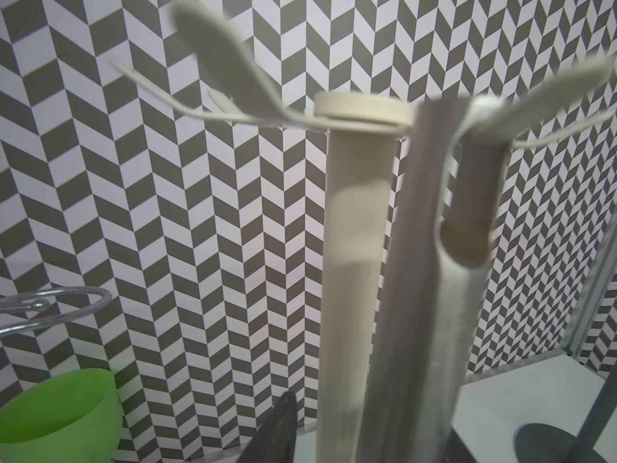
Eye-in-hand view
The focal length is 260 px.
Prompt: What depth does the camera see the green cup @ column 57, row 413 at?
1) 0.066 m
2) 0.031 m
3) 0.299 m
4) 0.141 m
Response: 3)

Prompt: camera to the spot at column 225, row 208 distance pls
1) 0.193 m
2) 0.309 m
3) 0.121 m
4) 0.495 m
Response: 2)

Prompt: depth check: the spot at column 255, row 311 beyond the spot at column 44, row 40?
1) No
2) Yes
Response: 2)

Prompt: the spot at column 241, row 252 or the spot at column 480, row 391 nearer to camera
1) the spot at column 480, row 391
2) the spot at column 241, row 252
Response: 2)

